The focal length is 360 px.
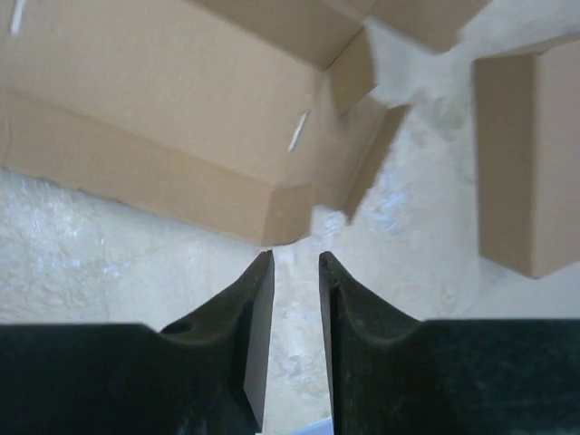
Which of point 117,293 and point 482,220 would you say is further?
point 482,220

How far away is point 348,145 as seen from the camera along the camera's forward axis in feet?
0.909

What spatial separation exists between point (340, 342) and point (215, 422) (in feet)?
0.103

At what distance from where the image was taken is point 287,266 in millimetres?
296

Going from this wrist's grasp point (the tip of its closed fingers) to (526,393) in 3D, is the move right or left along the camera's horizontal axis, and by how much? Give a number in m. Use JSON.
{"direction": "right", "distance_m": 0.021}

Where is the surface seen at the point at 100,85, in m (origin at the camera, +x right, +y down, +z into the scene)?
(-0.121, -0.084, 0.217)

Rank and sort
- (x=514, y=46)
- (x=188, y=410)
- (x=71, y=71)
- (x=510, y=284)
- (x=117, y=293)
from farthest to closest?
(x=510, y=284)
(x=514, y=46)
(x=117, y=293)
(x=71, y=71)
(x=188, y=410)

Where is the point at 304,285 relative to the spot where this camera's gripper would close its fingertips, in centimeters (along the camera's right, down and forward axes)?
(0.9, 3.8, 15.8)

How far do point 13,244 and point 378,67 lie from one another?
0.924ft

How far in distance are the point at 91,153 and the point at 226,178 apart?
0.088 meters

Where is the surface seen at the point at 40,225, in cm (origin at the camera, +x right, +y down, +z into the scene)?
(-16.9, 0.2, 23.3)

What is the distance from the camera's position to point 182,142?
242 mm

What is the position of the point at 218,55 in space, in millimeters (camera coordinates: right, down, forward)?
(-50, -109, 231)

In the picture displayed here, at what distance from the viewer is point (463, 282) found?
0.362m

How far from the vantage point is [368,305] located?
0.289 ft

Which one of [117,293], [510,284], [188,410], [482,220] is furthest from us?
[510,284]

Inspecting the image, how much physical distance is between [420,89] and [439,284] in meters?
0.187

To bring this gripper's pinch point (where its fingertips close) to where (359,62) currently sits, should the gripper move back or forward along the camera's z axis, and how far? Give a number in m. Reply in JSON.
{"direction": "forward", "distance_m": 0.072}

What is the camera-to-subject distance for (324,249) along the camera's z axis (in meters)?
0.301

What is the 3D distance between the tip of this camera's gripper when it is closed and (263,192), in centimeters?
12.8

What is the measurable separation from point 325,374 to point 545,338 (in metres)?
0.344

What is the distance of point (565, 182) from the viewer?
0.273 m

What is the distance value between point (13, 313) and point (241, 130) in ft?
0.670

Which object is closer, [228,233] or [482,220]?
[228,233]

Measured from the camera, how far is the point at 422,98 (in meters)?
0.282

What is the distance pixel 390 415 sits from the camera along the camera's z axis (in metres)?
0.052

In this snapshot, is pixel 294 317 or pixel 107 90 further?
pixel 294 317
